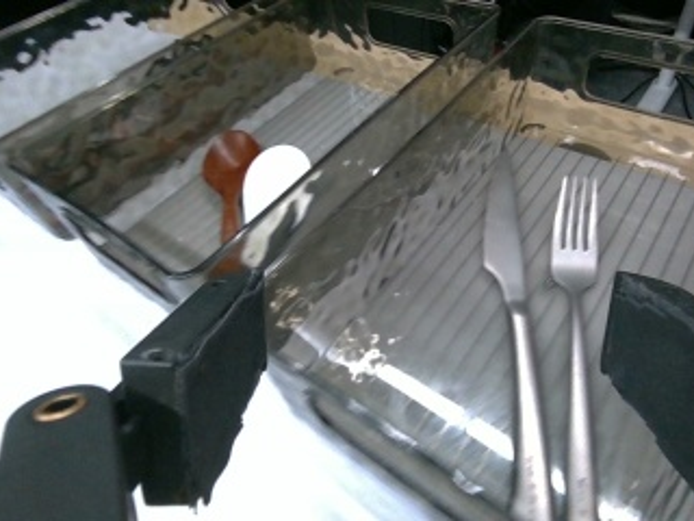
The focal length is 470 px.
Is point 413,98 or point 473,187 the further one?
point 473,187

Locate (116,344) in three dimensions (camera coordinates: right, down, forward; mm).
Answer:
(-125, 45, 267)

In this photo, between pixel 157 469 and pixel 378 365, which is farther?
pixel 378 365

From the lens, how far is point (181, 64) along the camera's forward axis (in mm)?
314

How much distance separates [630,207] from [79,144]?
1.092 feet

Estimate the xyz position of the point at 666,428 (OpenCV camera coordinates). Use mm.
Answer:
(54, 29, 75)

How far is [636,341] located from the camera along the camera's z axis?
8.4cm

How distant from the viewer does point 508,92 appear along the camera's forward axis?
0.919 ft

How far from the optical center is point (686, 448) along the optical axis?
0.07 meters

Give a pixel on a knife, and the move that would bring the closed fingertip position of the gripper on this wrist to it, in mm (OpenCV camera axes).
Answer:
[508,294], offset (65, 11, 127)

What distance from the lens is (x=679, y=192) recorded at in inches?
10.42

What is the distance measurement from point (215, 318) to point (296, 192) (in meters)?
0.14

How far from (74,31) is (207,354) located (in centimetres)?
45.5

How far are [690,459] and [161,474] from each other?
7.9cm

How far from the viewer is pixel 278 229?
8.27 inches

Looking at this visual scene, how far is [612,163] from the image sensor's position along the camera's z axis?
0.947 feet

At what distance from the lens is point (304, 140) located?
0.36m

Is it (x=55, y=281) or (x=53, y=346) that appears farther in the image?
(x=55, y=281)
